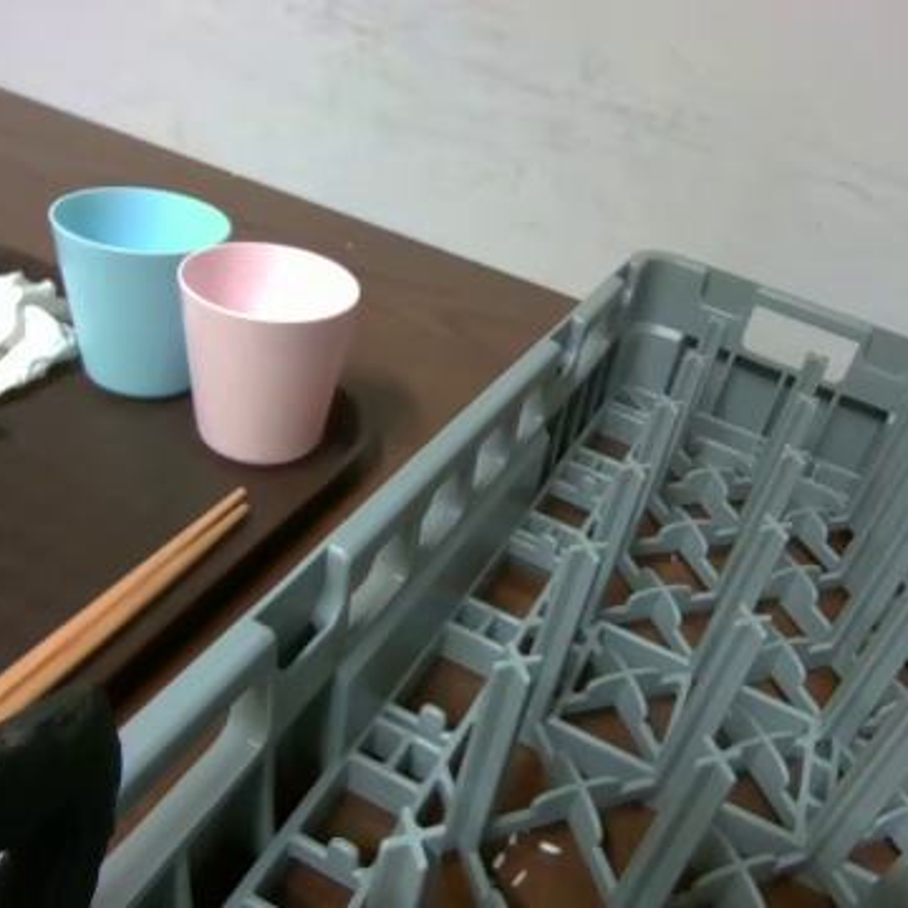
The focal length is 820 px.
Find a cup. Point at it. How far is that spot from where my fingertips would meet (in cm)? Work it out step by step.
Where the fingertips would meet: pixel (540, 750), depth ≈ 9.5 cm
Cup: pixel (132, 230), depth ≈ 39.4 cm
Ahead = object depth - fingertip depth = 39.4 - 9.5 = 29.9 cm
Right of the fingertips ≈ -19.8 cm
Down from the fingertips ≈ -14.1 cm
Total distance = √(ahead² + right² + down²) = √(29.9² + (-19.8)² + (-14.1)²) = 38.5 cm
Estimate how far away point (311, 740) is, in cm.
23.6
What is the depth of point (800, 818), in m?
0.276
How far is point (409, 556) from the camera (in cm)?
25.9
